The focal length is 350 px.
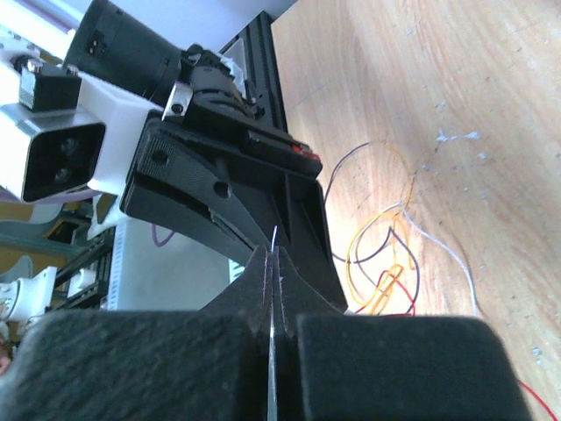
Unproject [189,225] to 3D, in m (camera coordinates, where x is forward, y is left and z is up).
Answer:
(0.183, 0.049, -0.007)

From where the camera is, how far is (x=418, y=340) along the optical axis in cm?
3.2

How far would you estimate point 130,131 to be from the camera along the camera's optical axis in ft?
0.59

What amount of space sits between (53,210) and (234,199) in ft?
6.23

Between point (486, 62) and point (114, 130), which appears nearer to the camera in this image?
point (114, 130)

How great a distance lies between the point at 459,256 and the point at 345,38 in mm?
352

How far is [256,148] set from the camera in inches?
7.44

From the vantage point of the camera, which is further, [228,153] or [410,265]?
[410,265]

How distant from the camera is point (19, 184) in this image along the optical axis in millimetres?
155

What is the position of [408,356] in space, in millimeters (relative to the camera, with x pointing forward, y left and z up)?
(31, -11, -13)

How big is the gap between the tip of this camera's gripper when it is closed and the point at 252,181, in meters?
0.06

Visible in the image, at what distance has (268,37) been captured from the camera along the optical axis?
24.94 inches

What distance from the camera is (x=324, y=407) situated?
0.093 feet

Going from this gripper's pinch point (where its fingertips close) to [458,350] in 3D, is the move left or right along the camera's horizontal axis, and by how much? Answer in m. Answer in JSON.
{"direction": "right", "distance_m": 0.022}

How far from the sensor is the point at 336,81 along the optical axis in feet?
1.57

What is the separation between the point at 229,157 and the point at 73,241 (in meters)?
4.30

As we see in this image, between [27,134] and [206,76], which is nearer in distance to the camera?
[27,134]

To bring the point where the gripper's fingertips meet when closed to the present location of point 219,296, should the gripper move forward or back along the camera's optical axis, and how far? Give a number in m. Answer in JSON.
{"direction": "back", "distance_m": 0.059}

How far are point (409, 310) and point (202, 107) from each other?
259 mm

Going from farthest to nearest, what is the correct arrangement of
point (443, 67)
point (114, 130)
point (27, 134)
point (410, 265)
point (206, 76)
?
1. point (443, 67)
2. point (410, 265)
3. point (206, 76)
4. point (114, 130)
5. point (27, 134)

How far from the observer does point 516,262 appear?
0.906 ft

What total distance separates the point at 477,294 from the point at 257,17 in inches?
25.22

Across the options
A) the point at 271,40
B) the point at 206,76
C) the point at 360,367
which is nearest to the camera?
the point at 360,367

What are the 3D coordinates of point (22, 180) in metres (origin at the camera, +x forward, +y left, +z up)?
(0.154, 0.118, 0.015)

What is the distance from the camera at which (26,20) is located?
0.27 meters

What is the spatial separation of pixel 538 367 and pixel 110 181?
1.033ft

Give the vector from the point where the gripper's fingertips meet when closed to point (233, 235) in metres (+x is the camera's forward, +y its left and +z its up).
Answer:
(0.028, 0.019, 0.006)
